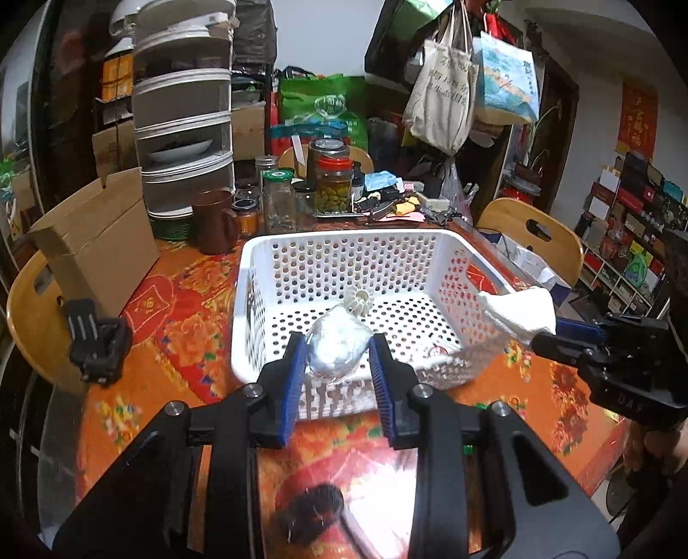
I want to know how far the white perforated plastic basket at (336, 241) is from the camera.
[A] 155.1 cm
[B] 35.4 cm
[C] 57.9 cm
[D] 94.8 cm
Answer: B
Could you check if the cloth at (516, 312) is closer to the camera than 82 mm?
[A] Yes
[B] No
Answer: B
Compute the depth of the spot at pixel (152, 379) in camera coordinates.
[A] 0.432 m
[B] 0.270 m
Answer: B
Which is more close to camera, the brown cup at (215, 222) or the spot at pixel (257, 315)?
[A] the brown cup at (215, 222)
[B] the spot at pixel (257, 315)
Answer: B
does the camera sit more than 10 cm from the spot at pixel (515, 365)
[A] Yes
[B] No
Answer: A
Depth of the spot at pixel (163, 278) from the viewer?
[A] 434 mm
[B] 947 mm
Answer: A
